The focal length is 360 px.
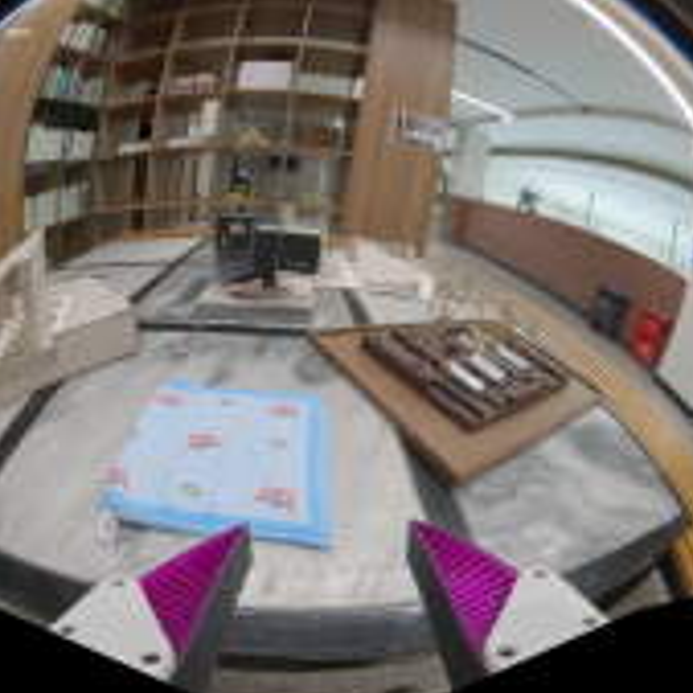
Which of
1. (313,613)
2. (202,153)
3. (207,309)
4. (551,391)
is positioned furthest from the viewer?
(202,153)

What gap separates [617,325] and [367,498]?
4.03 m

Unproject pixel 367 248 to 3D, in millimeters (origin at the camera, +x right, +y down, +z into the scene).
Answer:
(80, -371, 1315)

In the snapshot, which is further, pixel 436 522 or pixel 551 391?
pixel 551 391

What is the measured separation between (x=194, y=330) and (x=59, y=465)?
0.43 m

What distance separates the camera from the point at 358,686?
0.72 metres

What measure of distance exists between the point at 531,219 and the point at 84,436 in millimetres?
5998

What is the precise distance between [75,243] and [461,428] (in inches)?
126.94

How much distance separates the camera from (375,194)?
105.41 inches

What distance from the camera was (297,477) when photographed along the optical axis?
1.263 feet

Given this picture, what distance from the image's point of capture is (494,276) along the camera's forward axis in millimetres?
4507

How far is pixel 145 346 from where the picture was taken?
62.0 cm

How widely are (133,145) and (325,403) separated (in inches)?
120.22

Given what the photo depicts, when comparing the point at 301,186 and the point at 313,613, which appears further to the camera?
the point at 301,186

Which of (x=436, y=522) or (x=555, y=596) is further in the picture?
(x=436, y=522)

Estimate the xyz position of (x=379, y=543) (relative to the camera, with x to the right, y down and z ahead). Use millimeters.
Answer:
(36, 196, 322)

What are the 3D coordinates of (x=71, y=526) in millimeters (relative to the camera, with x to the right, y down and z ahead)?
(-283, 178, 251)

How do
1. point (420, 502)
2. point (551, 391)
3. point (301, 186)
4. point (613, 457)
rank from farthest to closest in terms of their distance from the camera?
point (301, 186) > point (551, 391) > point (613, 457) > point (420, 502)

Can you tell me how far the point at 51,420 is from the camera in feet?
1.26

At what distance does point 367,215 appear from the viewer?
2.73 metres

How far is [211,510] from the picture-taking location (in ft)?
1.05

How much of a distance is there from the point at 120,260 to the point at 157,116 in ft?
6.31

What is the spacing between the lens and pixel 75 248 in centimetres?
233.3
